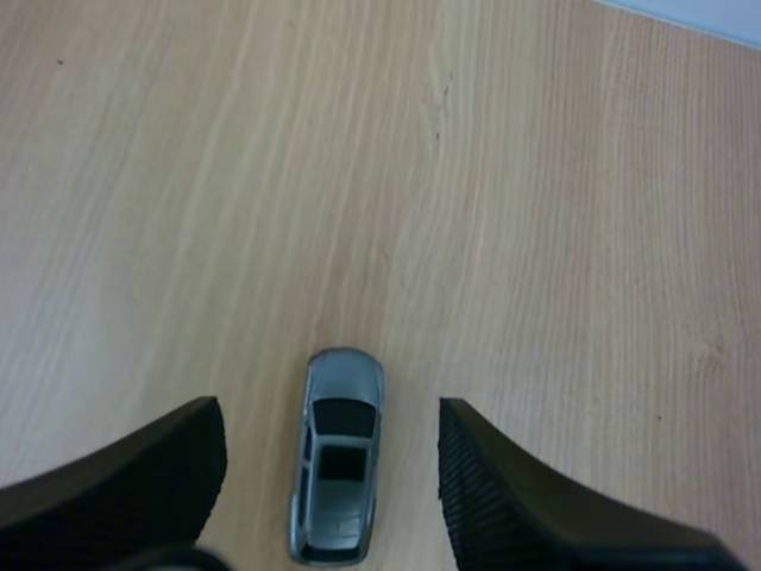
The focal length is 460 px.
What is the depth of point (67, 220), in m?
0.164
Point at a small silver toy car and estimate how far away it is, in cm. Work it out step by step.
Pixel: (340, 472)
Opposite edges: (298, 454), (376, 460)
Apparent size = sqrt((376 - 298)^2 + (460 - 454)^2) = 78 px
True size: about 2.4 cm
Depth = focal length * true size / apparent size = 460 * 2.4 / 78 = 14.2 cm
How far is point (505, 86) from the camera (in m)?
0.206
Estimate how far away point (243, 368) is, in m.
0.163
